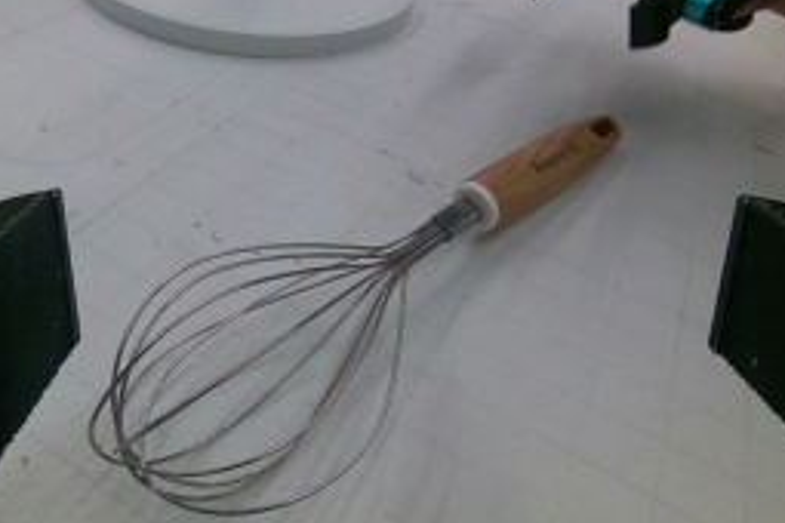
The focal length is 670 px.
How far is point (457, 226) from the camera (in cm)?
24.5
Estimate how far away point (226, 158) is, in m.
0.28
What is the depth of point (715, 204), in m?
0.30
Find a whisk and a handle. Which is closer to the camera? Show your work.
Whisk: at (250, 336), depth ≈ 20.8 cm
Handle: at (527, 176), depth ≈ 26.0 cm
Depths: 20.8 < 26.0
Closer: whisk
